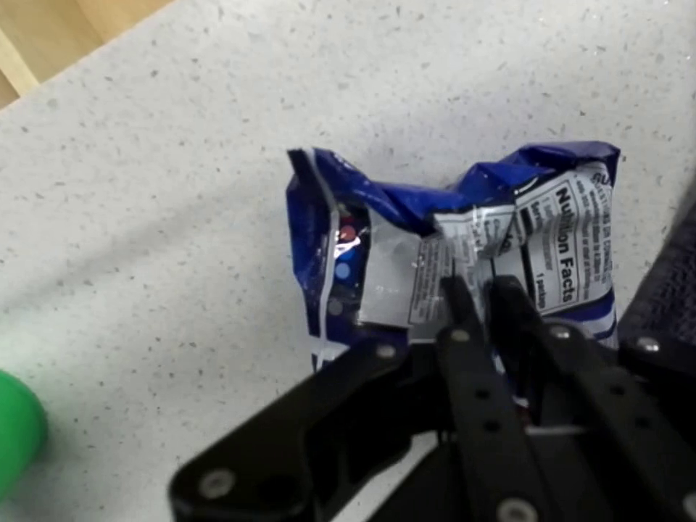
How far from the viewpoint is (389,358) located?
0.387ft

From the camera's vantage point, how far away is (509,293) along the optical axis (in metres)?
0.153

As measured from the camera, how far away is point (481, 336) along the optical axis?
12.9cm

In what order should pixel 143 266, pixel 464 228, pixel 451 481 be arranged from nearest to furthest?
pixel 451 481 → pixel 464 228 → pixel 143 266

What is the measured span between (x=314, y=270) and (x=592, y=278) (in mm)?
94

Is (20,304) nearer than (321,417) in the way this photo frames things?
No

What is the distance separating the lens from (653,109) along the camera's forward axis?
198mm

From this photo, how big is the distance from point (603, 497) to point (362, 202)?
107mm

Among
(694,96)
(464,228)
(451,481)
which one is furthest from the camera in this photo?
(694,96)

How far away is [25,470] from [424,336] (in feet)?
0.736

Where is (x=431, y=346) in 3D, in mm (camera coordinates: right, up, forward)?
(21, -21, 133)

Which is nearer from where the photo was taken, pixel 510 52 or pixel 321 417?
pixel 321 417

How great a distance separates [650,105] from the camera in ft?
0.650

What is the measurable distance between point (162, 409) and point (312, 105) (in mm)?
157

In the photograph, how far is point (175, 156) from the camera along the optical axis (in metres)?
0.219

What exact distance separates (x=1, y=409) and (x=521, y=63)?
0.260 metres

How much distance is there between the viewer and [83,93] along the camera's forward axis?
0.701ft

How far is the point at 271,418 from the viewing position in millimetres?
101

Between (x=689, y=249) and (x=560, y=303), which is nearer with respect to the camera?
(x=560, y=303)

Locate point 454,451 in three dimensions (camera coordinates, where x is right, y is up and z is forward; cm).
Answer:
(1.8, -3.2, 8.8)

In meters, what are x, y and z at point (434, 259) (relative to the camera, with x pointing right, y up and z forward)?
(0.028, 0.000, 0.167)

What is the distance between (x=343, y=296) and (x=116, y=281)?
11.7 centimetres

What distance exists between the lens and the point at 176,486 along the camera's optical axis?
0.279ft
